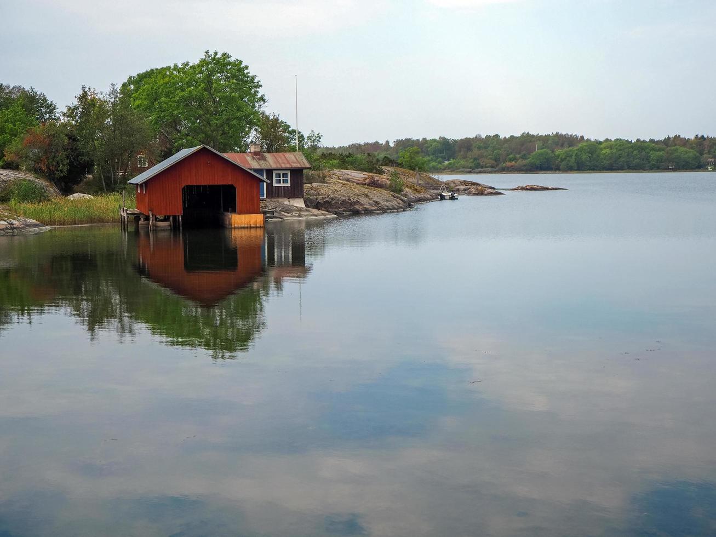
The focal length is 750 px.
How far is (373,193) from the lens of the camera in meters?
74.1

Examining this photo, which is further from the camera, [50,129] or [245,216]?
[50,129]

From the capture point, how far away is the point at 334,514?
29.2ft

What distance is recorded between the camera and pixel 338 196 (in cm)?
6881

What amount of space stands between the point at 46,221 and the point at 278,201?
734 inches

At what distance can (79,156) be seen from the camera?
211 ft

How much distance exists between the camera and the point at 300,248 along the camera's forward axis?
123ft

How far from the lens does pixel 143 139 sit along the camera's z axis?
215ft

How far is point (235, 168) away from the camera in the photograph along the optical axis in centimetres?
4944

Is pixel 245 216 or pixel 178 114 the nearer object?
pixel 245 216

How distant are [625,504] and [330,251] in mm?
28107

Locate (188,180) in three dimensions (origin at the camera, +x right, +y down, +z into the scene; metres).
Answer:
(-11.00, -5.72, 48.72)

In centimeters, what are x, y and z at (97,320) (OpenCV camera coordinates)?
(-684, 136, 1966)

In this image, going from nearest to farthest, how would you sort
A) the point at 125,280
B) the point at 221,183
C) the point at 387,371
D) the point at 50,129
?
the point at 387,371
the point at 125,280
the point at 221,183
the point at 50,129

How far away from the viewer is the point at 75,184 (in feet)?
217

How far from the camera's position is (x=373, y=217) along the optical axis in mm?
63156

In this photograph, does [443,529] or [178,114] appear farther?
[178,114]

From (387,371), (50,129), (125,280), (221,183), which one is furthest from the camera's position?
(50,129)

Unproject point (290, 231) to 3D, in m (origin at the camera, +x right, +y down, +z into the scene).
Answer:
(-4.33, -2.37, 48.12)

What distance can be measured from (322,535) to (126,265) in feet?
78.2

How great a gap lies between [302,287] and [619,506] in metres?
16.8

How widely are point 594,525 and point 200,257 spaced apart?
87.3ft

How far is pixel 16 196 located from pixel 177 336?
42296 millimetres
